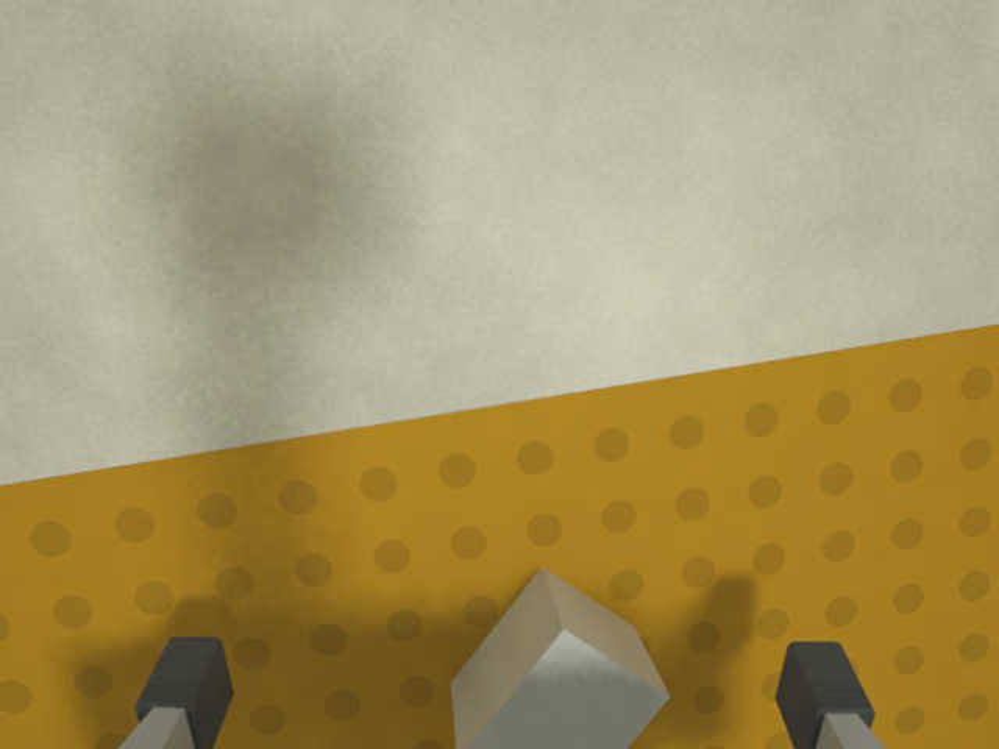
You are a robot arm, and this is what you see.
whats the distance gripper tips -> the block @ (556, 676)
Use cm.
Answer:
Something like 0.9 cm.
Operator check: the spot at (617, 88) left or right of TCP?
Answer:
Going by the photo, right.
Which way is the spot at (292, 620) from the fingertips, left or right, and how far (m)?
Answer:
Probably 0.042 m to the left.
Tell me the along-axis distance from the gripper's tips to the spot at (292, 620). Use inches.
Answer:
Approximately 0.6 in.
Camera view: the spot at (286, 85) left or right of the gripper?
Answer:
My answer: left.
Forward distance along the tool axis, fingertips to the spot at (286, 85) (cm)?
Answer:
Around 4.1 cm to go.
